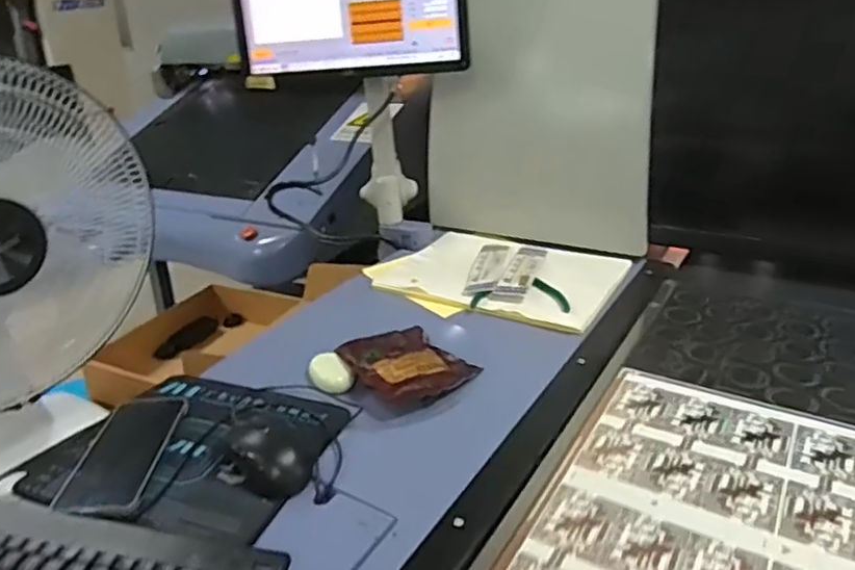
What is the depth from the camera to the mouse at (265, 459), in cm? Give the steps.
Edges: (224, 453), (316, 453)
Actual span across the line of sight ≈ 8.5 cm
Span in pixels = 316 - 224 = 92 px
Focal length ≈ 660 px
Distance from the camera = focal length × actual span / span in pixels = 660 × 8.5 / 92 = 61.0 cm
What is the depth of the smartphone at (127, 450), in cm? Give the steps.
Edges: (164, 397), (86, 514)
Actual span across the line of sight ≈ 13.4 cm
Span in pixels = √((164 - 86)² + (514 - 397)²) = 141 px
Distance from the camera = focal length × actual span / span in pixels = 660 × 13.4 / 141 = 62.7 cm
